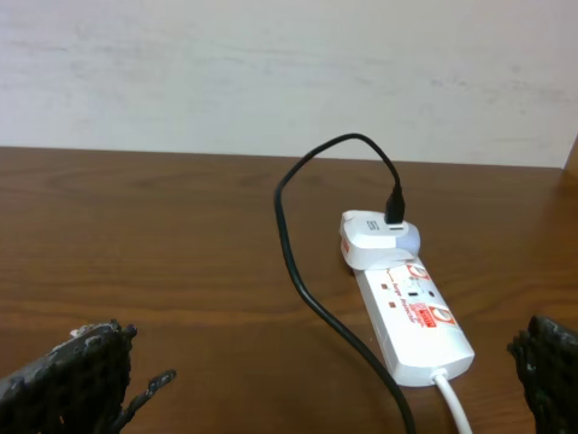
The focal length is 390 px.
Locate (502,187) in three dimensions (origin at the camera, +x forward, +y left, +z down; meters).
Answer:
(0.582, -0.331, -0.046)

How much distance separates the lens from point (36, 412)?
0.070m

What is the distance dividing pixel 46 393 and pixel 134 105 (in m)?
0.559

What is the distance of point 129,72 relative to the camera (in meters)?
0.545

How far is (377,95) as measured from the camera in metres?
0.587

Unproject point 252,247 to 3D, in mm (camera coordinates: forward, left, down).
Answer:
(413, 38, 32)

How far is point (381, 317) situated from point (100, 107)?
1.591 feet

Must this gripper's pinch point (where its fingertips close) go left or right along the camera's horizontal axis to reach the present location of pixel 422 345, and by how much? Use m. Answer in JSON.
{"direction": "right", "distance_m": 0.091}

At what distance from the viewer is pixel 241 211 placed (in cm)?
47.6

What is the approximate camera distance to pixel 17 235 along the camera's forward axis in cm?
41.4

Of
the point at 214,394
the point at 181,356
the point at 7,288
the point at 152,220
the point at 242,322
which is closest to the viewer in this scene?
the point at 214,394

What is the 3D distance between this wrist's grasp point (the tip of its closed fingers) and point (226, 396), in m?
0.199

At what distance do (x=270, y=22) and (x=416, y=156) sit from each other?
0.311 m

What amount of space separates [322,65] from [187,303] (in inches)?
15.28

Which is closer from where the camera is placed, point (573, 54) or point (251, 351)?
point (251, 351)

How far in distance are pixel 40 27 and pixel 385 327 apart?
1.795ft

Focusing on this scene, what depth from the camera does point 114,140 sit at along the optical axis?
0.592 m

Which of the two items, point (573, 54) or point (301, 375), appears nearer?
point (301, 375)

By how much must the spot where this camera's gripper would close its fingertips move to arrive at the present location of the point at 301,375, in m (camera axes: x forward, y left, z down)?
(0.189, -0.003, 0.080)

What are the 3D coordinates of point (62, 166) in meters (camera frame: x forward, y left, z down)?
(0.553, 0.309, -0.068)

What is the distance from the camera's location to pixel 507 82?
0.590m

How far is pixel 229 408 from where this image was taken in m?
0.260

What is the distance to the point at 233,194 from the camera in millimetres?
511

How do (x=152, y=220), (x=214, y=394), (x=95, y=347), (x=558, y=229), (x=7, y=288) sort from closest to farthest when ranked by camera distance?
1. (x=95, y=347)
2. (x=214, y=394)
3. (x=7, y=288)
4. (x=152, y=220)
5. (x=558, y=229)

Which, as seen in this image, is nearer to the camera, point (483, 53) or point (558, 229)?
point (558, 229)

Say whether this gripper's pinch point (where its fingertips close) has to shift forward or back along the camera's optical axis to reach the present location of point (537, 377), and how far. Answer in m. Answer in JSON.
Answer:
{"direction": "back", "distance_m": 0.018}

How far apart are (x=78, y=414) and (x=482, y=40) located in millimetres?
650
